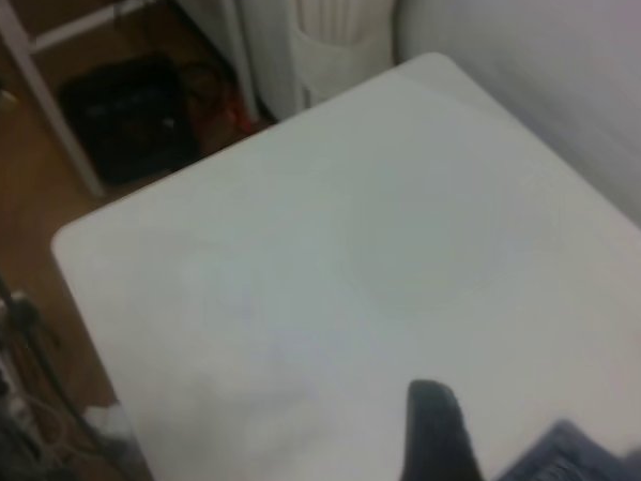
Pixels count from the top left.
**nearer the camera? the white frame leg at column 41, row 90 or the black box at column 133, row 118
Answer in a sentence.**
Between the black box at column 133, row 118 and the white frame leg at column 41, row 90, the nearer to the camera turns out to be the white frame leg.

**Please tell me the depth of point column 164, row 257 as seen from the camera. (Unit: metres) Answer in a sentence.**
Point column 164, row 257 lies at roughly 0.799 metres from the camera.

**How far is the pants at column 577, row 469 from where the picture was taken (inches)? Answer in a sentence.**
The depth of the pants at column 577, row 469 is 23.8 inches.

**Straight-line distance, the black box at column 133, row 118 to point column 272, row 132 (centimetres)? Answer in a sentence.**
The estimated distance from point column 272, row 132 to the black box at column 133, row 118 is 98.4 centimetres.

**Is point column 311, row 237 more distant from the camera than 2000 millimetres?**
No.

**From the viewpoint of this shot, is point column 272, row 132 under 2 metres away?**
Yes.

